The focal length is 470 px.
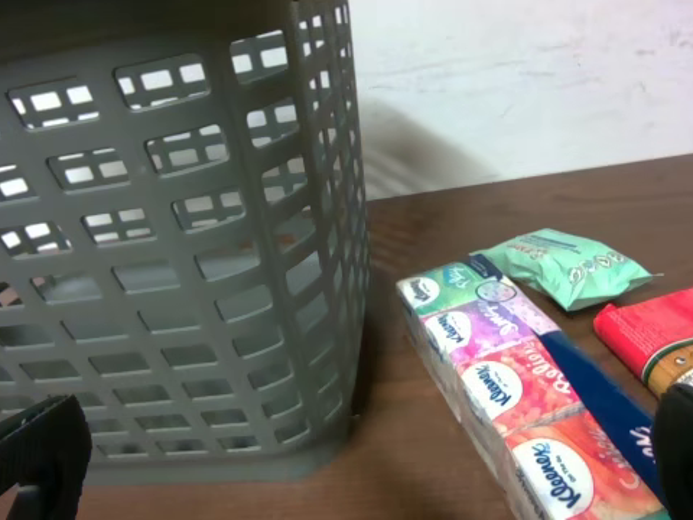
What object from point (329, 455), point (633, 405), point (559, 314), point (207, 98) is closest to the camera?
point (207, 98)

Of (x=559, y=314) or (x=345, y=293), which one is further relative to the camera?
(x=559, y=314)

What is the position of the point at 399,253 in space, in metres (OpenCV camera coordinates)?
(0.055, -0.007, 0.488)

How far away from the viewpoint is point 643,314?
297 mm

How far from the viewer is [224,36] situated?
0.137m

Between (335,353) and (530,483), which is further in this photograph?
(335,353)

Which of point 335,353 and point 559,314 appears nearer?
point 335,353

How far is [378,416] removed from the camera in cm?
31.2

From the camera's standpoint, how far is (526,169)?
578 millimetres

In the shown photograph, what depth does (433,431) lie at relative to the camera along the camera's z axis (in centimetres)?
29.2

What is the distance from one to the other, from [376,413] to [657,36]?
49.7cm

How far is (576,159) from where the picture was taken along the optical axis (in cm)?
56.5

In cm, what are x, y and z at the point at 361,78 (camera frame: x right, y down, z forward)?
(1.8, -20.8, 53.6)

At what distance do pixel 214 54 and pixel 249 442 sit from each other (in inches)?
7.73

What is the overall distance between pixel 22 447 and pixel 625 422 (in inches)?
8.80

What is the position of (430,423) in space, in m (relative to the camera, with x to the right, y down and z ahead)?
(0.054, 0.105, 0.297)

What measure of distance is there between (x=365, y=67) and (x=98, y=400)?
0.436 meters

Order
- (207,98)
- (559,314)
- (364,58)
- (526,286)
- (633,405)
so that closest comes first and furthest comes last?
1. (207,98)
2. (633,405)
3. (559,314)
4. (526,286)
5. (364,58)

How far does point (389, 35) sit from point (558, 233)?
284 mm

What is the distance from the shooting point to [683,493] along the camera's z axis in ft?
0.264

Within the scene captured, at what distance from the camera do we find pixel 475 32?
1.639 feet

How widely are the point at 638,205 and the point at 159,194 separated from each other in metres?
0.484

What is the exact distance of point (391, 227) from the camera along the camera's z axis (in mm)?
539
